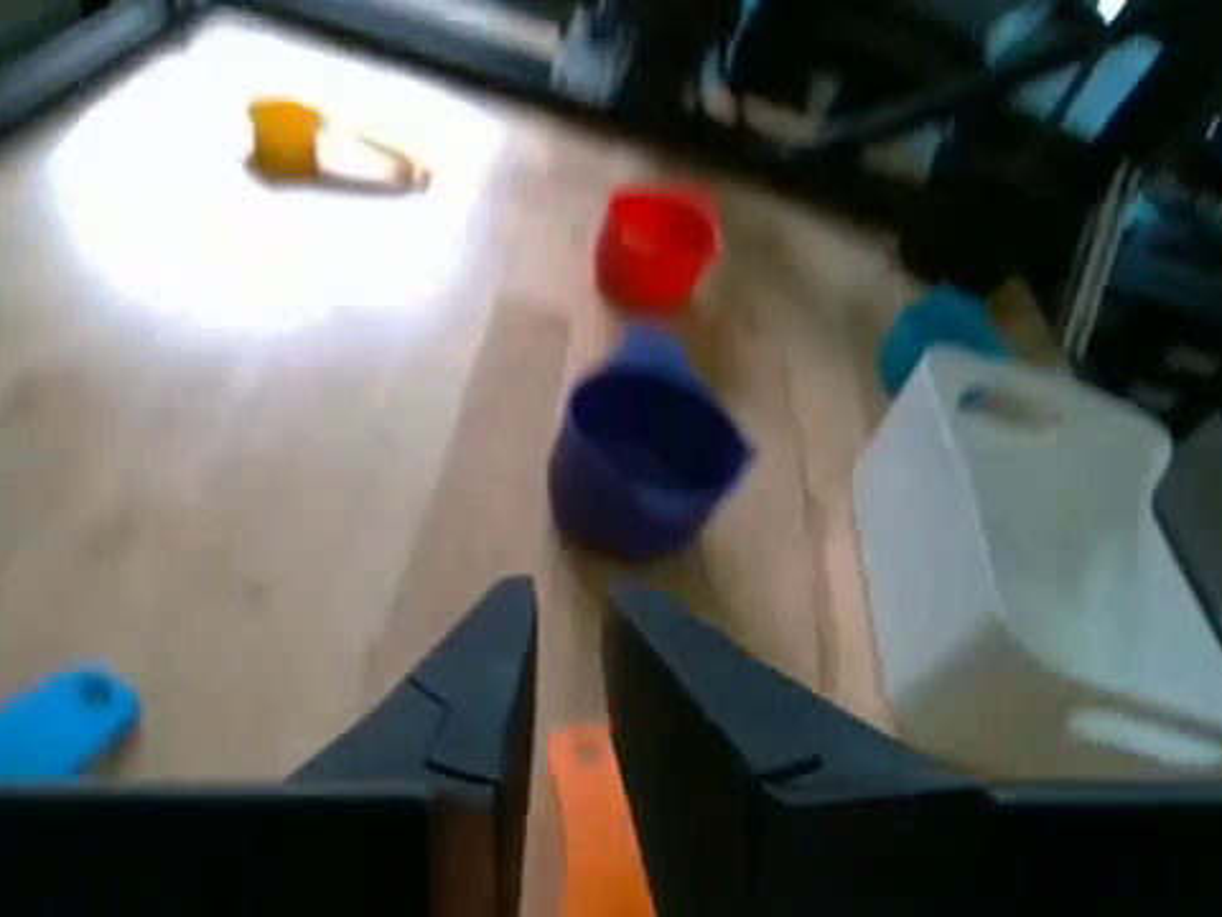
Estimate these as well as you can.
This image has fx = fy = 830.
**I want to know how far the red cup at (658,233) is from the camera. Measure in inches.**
21.1 inches

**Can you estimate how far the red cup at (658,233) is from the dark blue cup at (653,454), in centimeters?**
20.2 centimeters

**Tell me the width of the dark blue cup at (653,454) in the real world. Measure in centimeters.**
8.1 centimeters

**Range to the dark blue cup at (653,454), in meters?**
0.401 meters

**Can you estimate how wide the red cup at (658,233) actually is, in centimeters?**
7.5 centimeters

